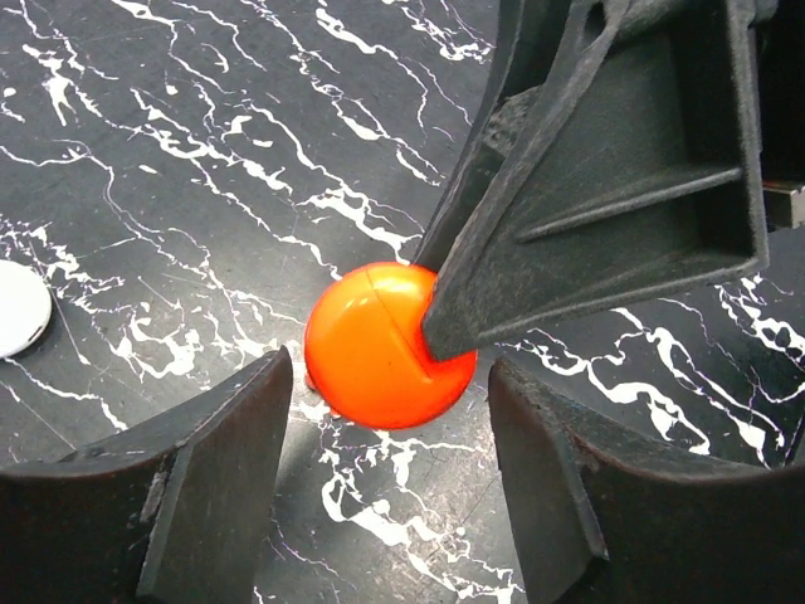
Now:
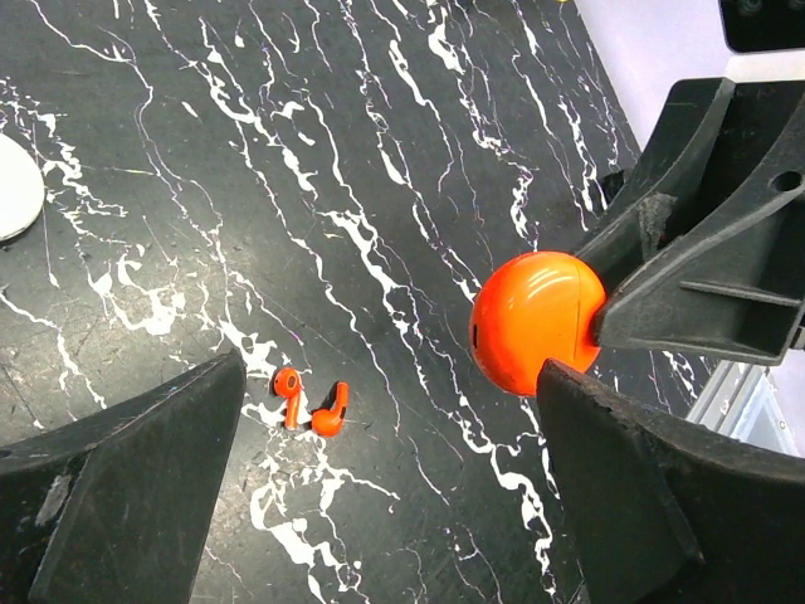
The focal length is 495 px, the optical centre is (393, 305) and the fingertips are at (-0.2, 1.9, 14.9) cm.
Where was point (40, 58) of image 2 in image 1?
[19, 188]
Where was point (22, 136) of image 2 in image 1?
[24, 255]
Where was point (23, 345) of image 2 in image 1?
[76, 421]
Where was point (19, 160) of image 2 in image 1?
[20, 275]
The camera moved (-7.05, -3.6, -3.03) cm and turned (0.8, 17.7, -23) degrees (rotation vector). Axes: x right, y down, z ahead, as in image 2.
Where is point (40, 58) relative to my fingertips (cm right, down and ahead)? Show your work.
Match in image 1: (19, 188)
Lens distortion: small
With the camera's turn undone = (19, 188) rotated by (-0.8, -17.7, 23) degrees = (-181, -63)
Shift in x = -181 − 40 = -221 px
Pixels from centre = -181 − 393 = -574 px
Depth = (focal length × move right − pixels from centre × move ahead) ÷ shift = (495 × (-7.05) − (-574) × (-3.03)) ÷ (-221) = (-3489.75 − 1739.22) ÷ (-221) = -5228.97 ÷ (-221) = 23.7 cm
Right of the camera ≈ -17.1 cm
Down from the camera ≈ -12.0 cm
From the fingertips = (right, down, depth) − fingertips = (-17.1, -12.0, 23.7) − (-0.2, 1.9, 14.9) = (-16.9, -13.9, 8.8) cm
Is that point where the fingertips would close? no
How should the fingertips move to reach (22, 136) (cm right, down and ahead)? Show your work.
Match in image 1: (24, 255)
Lens distortion: small
With the camera's turn undone = (24, 255) rotated by (-0.8, -17.7, 23) degrees = (-215, 19)
Shift in x = -215 − 22 = -237 px
Pixels from centre = -215 − 393 = -608 px
Depth = (focal length × move right − pixels from centre × move ahead) ÷ shift = (495 × (-7.05) − (-608) × (-3.03)) ÷ (-237) = (-3489.75 − 1842.24) ÷ (-237) = -5331.99 ÷ (-237) = 22.5 cm
Right of the camera ≈ -17.2 cm
Down from the camera ≈ -7.8 cm
From the fingertips = (right, down, depth) − fingertips = (-17.2, -7.8, 22.5) − (-0.2, 1.9, 14.9) = (-17.0, -9.7, 7.6) cm
Is that point where the fingertips would close? no
